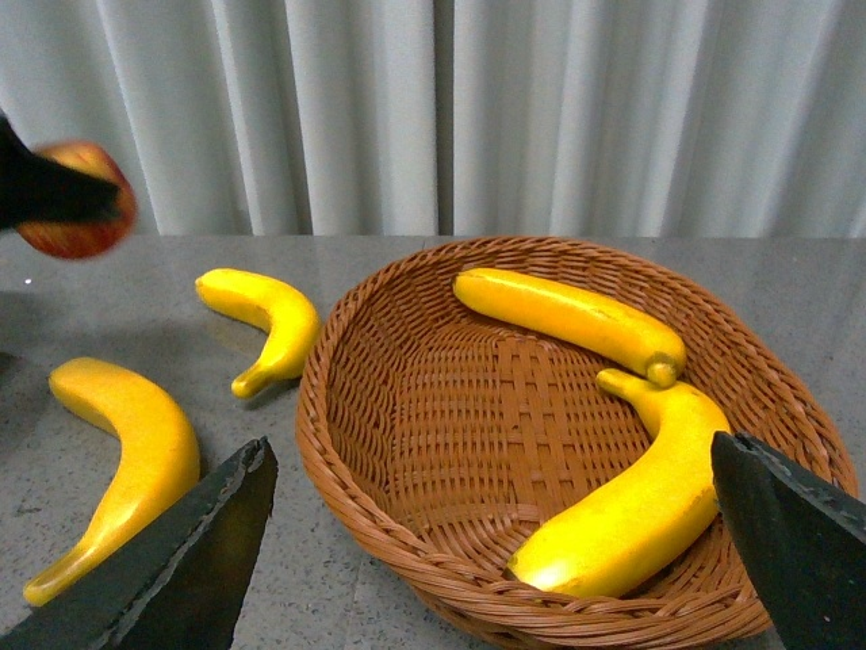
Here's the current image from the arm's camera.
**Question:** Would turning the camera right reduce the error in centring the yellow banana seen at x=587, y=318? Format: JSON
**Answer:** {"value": "yes"}

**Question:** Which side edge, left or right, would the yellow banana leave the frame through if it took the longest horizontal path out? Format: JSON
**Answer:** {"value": "left"}

